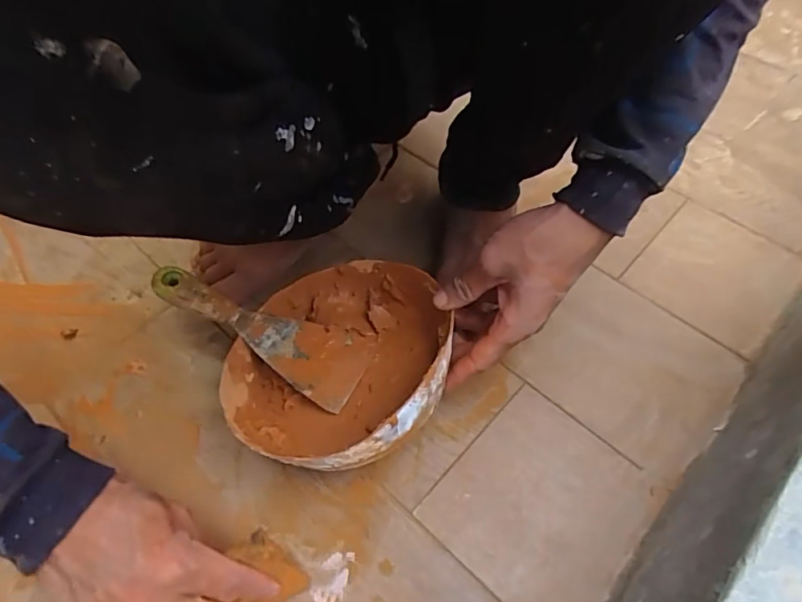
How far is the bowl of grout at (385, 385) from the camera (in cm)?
43.2
